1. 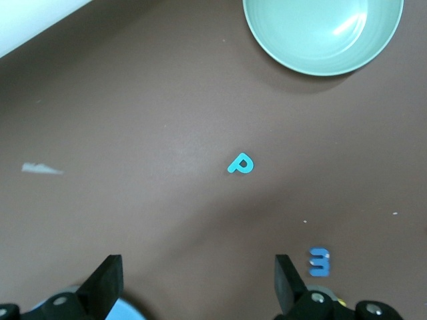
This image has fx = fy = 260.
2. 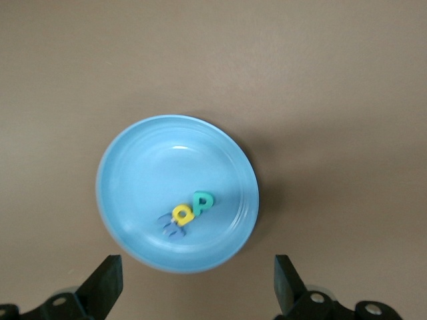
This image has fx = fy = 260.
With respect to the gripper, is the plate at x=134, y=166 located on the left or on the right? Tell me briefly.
Left, as far as I can tell.

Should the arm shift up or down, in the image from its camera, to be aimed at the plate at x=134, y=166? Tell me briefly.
Up.

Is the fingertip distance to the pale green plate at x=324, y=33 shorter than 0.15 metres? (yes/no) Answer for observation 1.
No.

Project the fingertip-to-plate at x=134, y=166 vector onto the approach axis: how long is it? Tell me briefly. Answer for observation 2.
Around 0.164 metres to go.

